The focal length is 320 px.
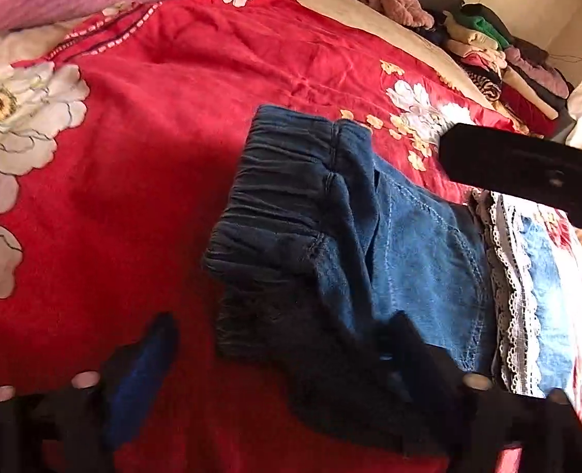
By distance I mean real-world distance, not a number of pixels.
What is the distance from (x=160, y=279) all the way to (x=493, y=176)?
125 mm

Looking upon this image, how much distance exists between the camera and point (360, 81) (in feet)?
1.076

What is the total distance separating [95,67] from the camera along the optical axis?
178mm

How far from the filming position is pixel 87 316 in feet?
0.328

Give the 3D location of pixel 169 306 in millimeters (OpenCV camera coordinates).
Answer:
(-48, 28, 118)

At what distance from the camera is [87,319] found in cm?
9.9

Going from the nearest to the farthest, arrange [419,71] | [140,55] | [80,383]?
[80,383] < [140,55] < [419,71]

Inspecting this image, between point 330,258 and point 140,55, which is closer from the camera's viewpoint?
point 330,258

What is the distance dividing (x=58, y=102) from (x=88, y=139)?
4.3 cm

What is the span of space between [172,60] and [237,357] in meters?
0.253

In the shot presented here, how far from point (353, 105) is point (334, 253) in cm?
23.0

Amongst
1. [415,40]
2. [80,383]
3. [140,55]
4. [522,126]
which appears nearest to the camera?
[80,383]

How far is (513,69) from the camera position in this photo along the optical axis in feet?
4.495

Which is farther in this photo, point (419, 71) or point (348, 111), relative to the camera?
point (419, 71)

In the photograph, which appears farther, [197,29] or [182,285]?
[197,29]

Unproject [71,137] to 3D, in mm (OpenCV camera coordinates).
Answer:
(-118, -53, 136)

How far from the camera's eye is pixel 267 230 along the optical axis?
0.351 feet

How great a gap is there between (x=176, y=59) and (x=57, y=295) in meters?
0.231

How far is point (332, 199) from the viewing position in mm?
116

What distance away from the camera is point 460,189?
28.5 cm

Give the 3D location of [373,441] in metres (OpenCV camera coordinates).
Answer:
(0.038, 0.091, 0.118)

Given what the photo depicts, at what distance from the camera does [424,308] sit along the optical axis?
5.89 inches

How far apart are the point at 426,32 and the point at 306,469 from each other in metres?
1.899
